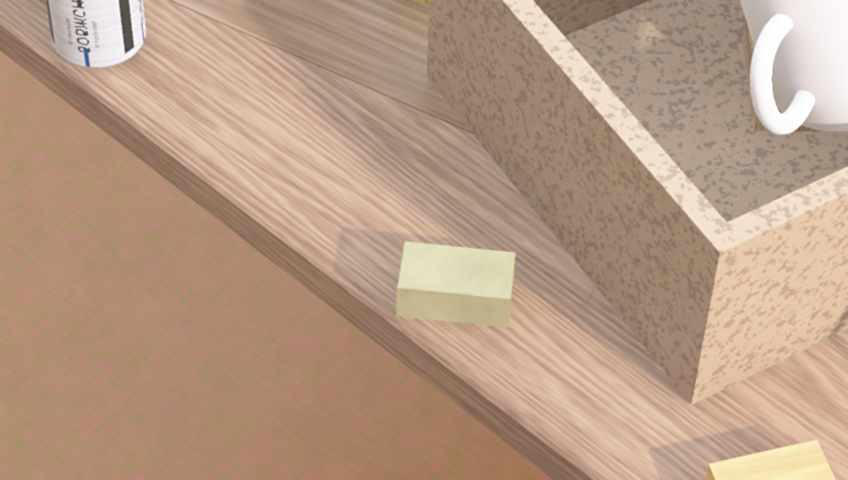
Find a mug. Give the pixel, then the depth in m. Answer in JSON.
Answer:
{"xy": [799, 63], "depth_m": 1.100}

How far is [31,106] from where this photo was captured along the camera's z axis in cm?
207.3

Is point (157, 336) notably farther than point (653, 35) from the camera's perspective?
Yes

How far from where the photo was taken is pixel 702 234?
3.444ft

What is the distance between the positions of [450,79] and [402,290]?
5.94 inches

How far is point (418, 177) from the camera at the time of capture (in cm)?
122.8

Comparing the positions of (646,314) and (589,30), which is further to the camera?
(589,30)

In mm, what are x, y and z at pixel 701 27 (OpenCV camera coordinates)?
(159, -122, 1300)

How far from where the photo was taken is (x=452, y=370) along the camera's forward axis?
3.766 ft

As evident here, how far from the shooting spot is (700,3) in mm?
1312

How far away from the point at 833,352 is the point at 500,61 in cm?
22.7

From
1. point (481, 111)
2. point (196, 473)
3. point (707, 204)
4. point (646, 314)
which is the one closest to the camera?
point (707, 204)

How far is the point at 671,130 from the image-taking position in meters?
1.248

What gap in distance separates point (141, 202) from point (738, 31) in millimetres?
829

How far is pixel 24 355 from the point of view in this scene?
189.3cm

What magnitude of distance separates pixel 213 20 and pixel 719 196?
0.309 metres

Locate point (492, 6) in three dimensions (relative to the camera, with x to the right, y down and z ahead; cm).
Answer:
(3.5, -11.9, 115.8)

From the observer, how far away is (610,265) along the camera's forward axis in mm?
1154
